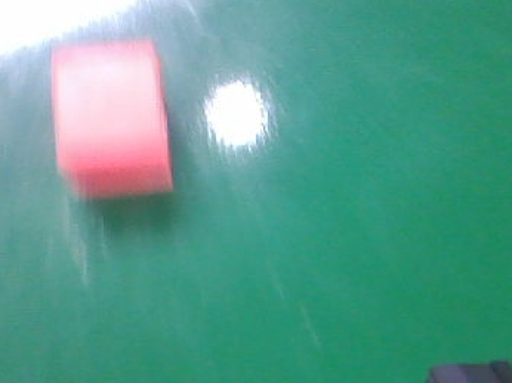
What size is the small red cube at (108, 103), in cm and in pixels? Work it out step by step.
Actual span ≈ 5.7 cm
Opposite edges: (104, 43), (116, 196)
Span in the image = sqrt((116 - 104)^2 + (196 - 43)^2) = 153 px
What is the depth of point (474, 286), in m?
0.245
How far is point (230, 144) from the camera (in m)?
0.255
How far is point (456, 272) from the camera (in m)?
0.246
